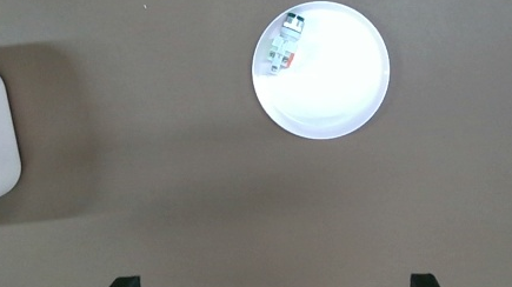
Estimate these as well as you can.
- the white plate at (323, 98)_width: 7in
